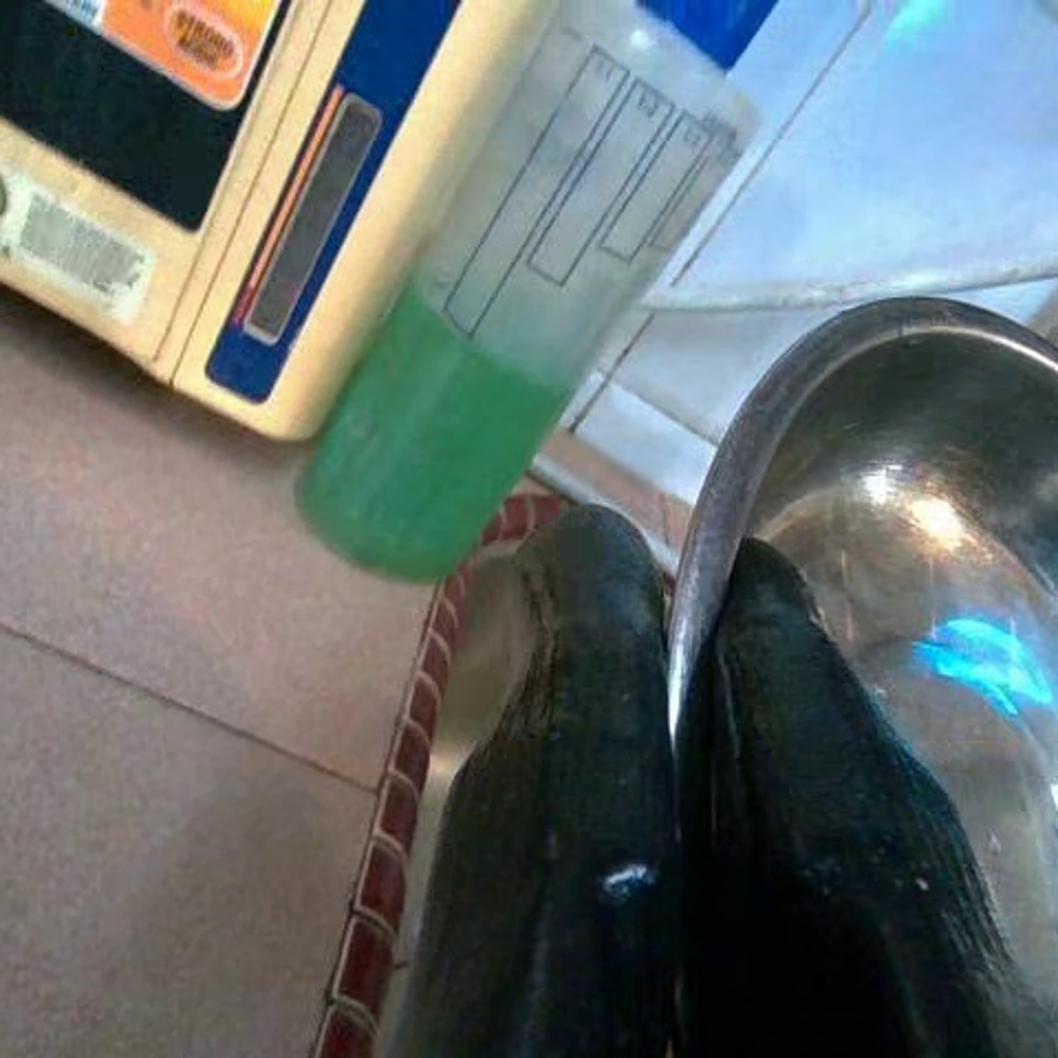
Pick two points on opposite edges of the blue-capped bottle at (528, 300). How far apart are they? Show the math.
Real size ~ 5.5 cm
Edges: (428, 243), (606, 345)
Size in the image = sqrt((606 - 428)**2 + (345 - 243)**2) = 205 px
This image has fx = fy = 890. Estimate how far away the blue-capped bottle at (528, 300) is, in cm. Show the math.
Depth = focal length * real size / size in the image = 890 * 5.5 / 205 = 23.9 cm
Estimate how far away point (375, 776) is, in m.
0.221
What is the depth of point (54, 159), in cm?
21.8
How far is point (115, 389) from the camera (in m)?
0.265
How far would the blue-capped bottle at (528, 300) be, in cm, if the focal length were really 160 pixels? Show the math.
Depth = focal length * real size / size in the image = 160 * 5.5 / 205 = 4.3 cm
